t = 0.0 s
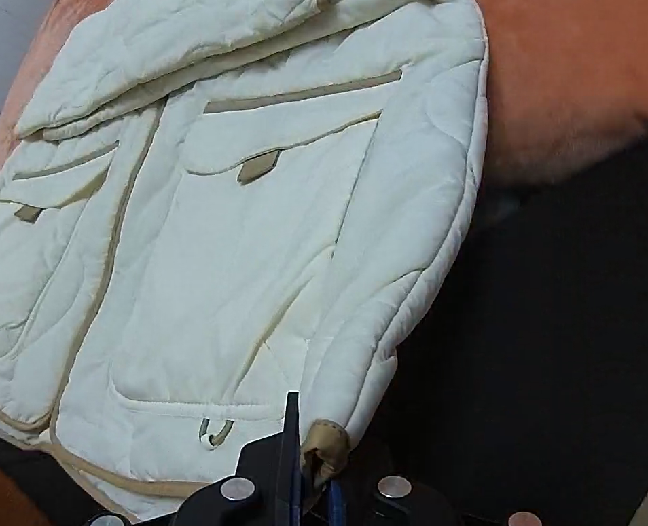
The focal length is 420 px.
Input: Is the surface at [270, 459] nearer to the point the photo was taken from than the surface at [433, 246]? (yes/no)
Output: Yes
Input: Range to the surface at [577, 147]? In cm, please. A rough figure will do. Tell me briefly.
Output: The depth is 19 centimetres.
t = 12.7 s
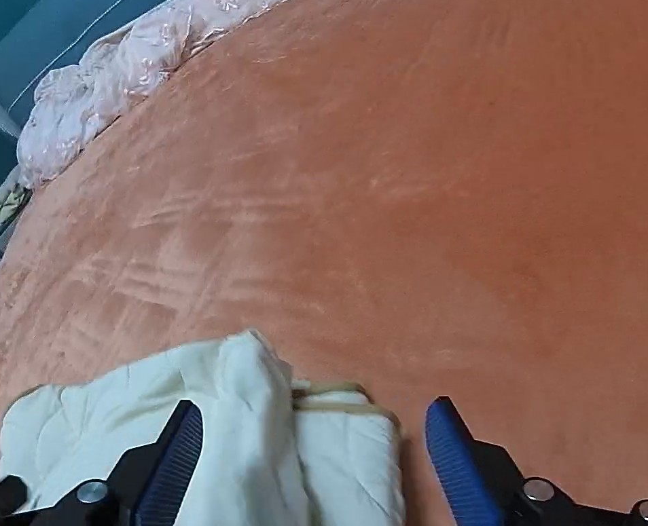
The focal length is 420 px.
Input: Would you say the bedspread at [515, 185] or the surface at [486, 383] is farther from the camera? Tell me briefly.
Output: Probably the bedspread at [515, 185].
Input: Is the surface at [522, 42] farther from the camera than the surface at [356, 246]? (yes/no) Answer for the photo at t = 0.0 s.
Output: Yes
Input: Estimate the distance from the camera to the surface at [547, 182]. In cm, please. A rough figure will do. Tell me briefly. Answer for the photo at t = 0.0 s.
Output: Depth: 19 centimetres.
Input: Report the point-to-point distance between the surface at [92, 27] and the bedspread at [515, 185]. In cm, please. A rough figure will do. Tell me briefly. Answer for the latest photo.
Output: Roughly 176 centimetres in a straight line.
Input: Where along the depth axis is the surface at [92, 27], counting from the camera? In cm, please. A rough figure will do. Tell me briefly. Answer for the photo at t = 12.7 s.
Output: Its depth is about 132 centimetres.
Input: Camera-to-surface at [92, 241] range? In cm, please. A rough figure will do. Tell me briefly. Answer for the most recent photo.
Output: I'd say 55 centimetres.
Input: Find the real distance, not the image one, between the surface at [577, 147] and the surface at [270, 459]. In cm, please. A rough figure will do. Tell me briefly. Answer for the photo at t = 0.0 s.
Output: Straight line: 21 centimetres.
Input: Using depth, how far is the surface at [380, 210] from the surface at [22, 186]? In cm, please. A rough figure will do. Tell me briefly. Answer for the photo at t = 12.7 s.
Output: About 188 centimetres, straight-line.
